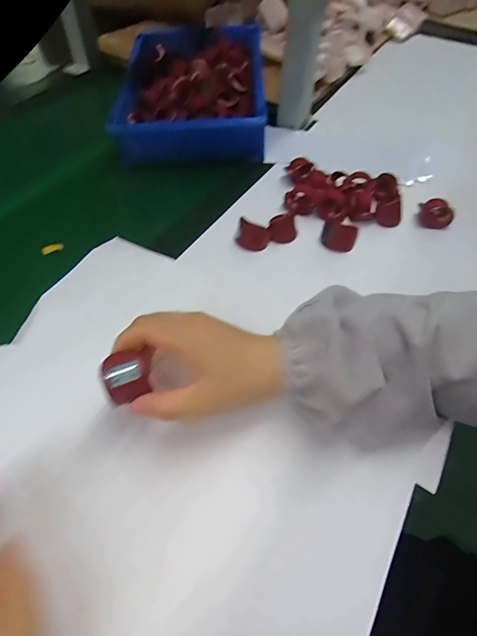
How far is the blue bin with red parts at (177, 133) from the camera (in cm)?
61.4
